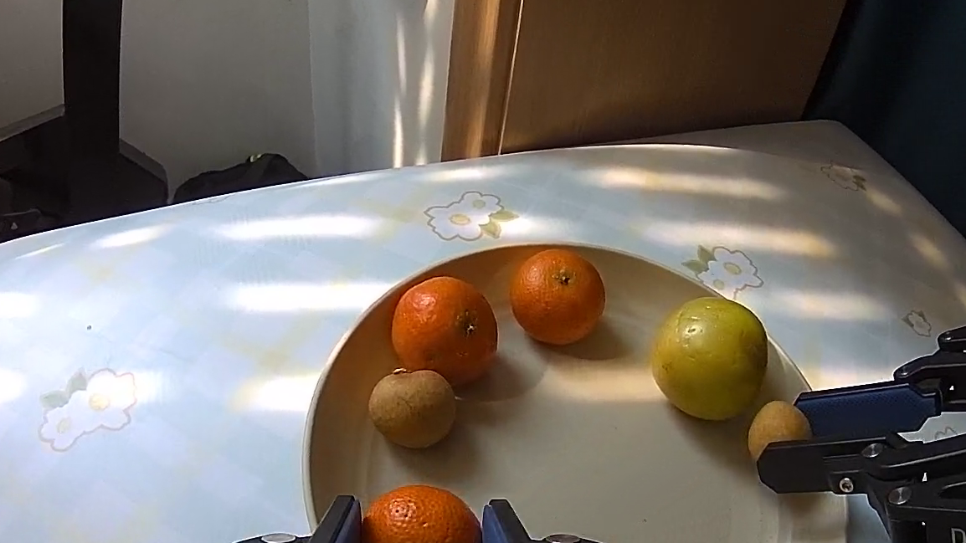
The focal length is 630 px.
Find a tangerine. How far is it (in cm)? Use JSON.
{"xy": [418, 539], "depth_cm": 14.6}
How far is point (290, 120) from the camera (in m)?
0.95
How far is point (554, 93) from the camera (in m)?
0.36
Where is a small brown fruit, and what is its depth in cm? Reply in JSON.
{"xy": [413, 407], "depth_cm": 20.7}
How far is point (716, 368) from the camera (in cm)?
20.8
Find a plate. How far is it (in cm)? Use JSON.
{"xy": [571, 433], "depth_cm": 23.0}
